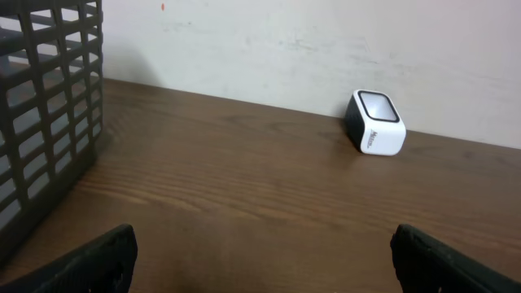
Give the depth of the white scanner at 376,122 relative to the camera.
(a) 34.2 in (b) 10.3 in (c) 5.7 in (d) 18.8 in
(d) 18.8 in
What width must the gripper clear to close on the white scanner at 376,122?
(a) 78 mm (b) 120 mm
(b) 120 mm
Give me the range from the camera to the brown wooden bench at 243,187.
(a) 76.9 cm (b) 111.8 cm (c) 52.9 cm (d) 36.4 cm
(d) 36.4 cm
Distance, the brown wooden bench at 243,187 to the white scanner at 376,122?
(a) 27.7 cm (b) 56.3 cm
(a) 27.7 cm
